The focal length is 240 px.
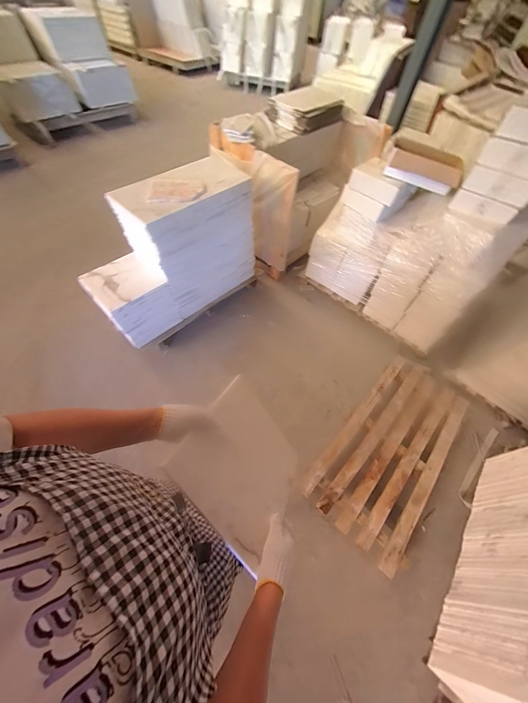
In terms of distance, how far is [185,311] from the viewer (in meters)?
1.383

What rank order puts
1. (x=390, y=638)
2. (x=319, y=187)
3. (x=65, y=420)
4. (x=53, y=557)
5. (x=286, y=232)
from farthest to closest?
1. (x=319, y=187)
2. (x=286, y=232)
3. (x=390, y=638)
4. (x=65, y=420)
5. (x=53, y=557)

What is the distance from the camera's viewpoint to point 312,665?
2.936 feet

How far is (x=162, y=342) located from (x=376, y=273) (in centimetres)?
129.6

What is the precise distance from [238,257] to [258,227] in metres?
0.288

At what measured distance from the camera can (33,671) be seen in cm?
13.3

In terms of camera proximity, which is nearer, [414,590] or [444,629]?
[444,629]

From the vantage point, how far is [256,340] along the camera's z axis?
1.511 meters

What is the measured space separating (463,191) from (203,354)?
1.463 metres

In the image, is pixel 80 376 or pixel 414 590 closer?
pixel 414 590

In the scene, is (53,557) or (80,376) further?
(80,376)

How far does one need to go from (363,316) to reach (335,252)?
458 mm

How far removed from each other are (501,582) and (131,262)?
187.4 cm

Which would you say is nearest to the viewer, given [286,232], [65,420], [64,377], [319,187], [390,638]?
[65,420]

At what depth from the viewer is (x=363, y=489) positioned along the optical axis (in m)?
1.090

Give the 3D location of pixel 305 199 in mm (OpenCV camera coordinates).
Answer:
(277, -1019, 1607)

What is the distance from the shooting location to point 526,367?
1.106 metres

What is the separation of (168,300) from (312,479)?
1123mm

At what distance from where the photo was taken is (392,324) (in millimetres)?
1511

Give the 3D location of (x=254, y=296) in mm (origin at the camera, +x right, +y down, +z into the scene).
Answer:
(-67, -380, 1669)

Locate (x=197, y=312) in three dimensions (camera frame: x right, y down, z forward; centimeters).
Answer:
(-40.1, -23.5, 144.4)

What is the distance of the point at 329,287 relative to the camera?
1.634m

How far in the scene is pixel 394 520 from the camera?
1.048 m
